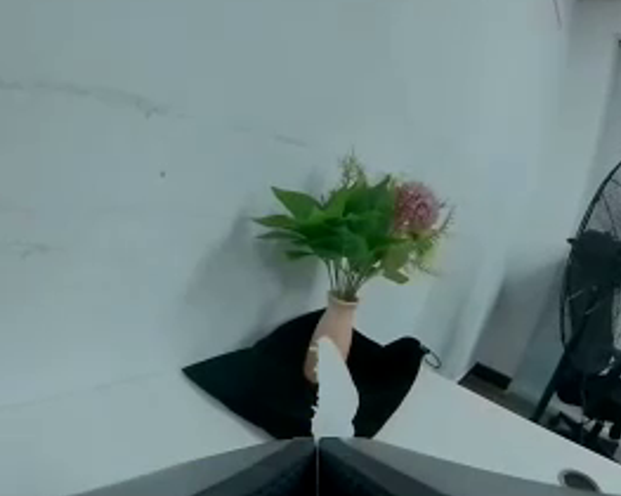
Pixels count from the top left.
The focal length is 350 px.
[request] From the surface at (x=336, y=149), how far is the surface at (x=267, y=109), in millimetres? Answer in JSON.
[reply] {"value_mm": 149}
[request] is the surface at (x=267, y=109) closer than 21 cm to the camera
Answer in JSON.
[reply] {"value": false}
